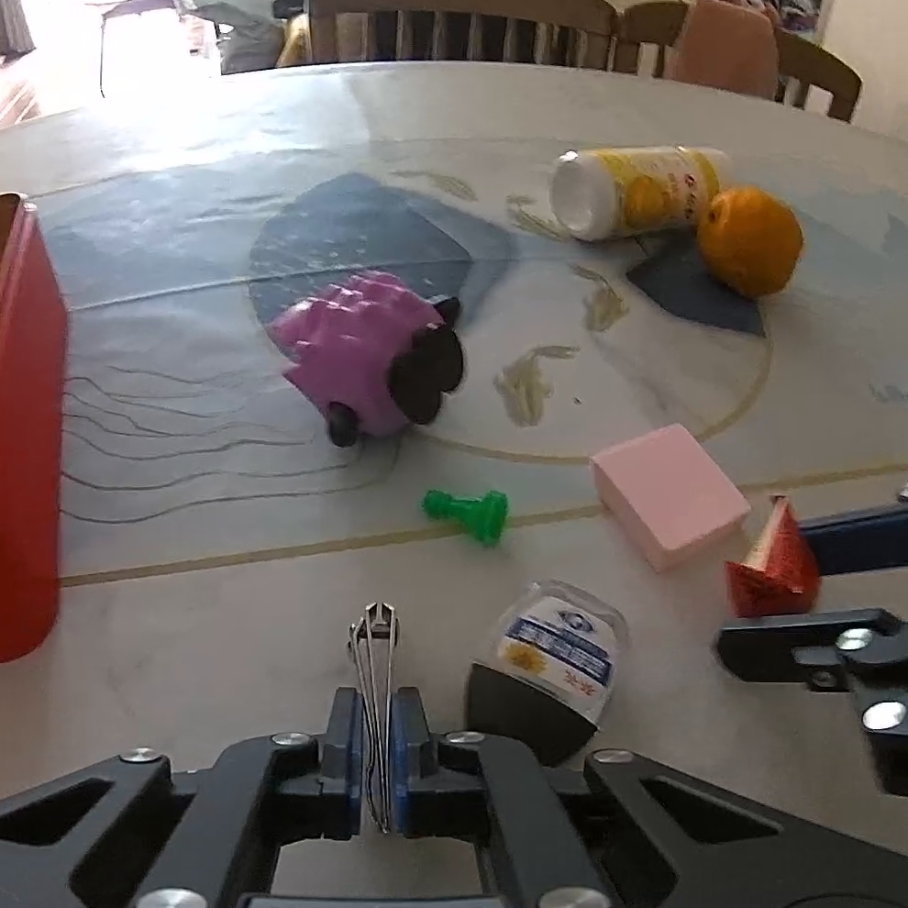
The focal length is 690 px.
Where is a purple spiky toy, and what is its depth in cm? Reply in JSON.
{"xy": [373, 353], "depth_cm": 19.7}
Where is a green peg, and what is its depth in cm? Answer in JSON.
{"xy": [485, 514], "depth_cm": 19.8}
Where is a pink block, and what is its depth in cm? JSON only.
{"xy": [658, 481], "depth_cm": 20.5}
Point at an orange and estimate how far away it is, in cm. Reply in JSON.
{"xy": [750, 238], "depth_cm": 25.3}
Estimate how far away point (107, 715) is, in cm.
17.4
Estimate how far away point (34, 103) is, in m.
2.56
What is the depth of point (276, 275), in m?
0.28
